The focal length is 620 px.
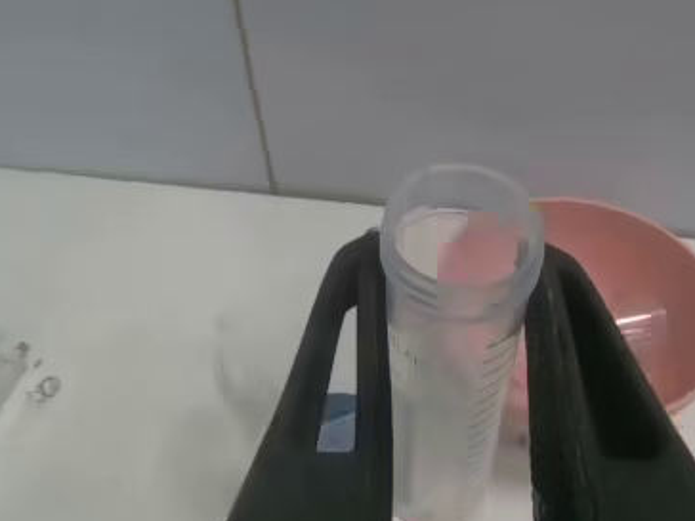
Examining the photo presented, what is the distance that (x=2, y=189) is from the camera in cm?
52.2

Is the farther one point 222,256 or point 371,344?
point 222,256

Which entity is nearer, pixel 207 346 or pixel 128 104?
pixel 207 346

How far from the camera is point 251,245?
457mm

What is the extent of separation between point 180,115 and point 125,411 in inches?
8.46

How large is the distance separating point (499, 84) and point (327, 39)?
11.0 cm

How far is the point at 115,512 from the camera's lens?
32.3 cm

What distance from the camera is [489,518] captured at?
304 millimetres

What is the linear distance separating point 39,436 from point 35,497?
0.123ft

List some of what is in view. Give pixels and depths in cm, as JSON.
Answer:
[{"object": "tube", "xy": [453, 357], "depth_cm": 11.7}]

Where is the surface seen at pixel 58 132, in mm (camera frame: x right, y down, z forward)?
(-221, -98, 501)

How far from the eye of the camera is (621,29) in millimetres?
342

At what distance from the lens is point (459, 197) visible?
12.2 centimetres

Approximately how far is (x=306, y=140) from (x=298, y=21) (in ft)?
0.289

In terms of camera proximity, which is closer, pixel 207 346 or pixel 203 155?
pixel 207 346

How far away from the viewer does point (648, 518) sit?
0.066 m

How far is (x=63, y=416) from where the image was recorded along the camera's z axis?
0.367 meters

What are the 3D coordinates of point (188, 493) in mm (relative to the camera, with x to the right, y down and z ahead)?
(-83, 122, 327)
